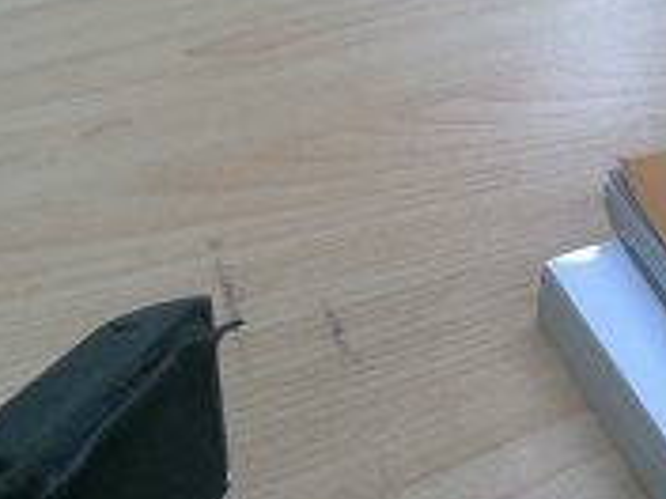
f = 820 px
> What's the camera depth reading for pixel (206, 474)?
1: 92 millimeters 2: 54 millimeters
1: 92 millimeters
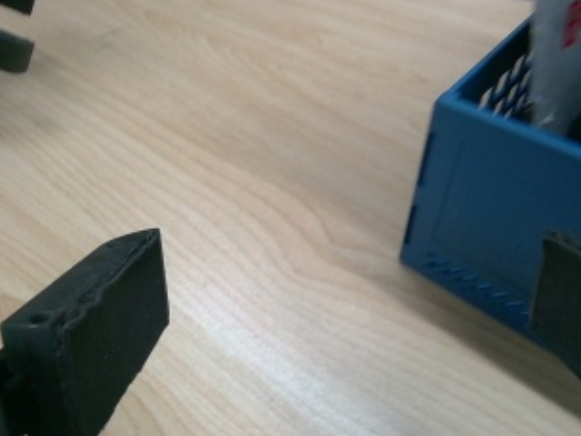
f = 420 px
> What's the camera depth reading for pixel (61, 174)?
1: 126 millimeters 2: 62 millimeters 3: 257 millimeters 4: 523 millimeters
3: 257 millimeters
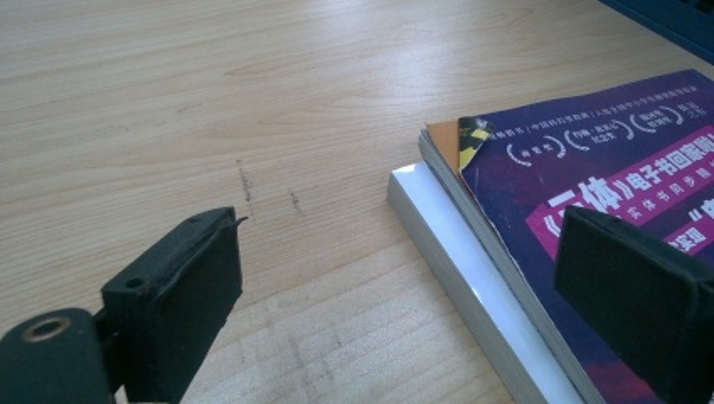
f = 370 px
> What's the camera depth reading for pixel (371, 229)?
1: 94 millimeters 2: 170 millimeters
2: 170 millimeters
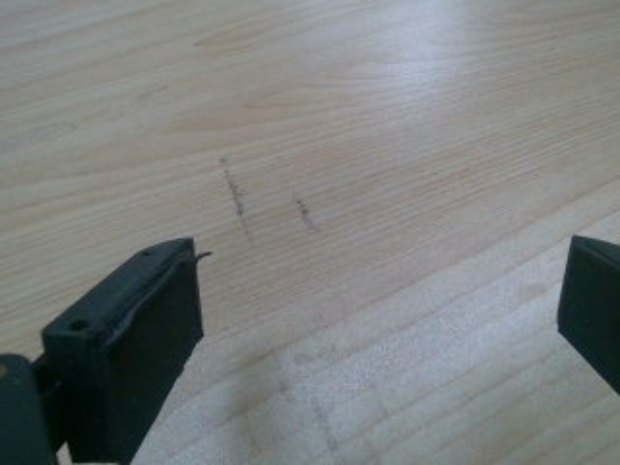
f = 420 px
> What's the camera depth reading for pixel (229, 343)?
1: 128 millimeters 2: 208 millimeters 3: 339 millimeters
1: 128 millimeters
